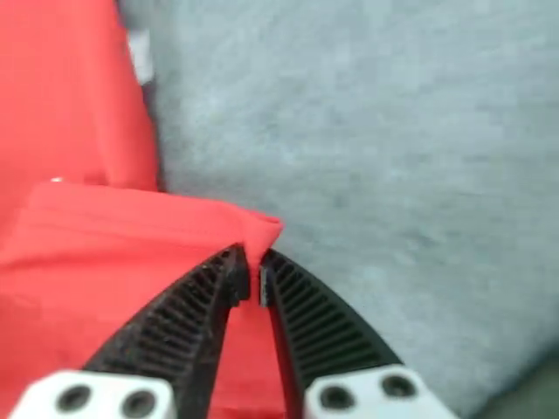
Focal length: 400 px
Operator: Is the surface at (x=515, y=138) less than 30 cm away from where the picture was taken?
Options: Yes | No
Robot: Yes
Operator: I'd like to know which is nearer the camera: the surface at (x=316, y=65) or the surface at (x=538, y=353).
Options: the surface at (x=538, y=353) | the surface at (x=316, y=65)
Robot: the surface at (x=316, y=65)
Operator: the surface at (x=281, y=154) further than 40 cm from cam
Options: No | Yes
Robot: No
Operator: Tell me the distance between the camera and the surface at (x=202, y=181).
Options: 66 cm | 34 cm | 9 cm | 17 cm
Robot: 17 cm
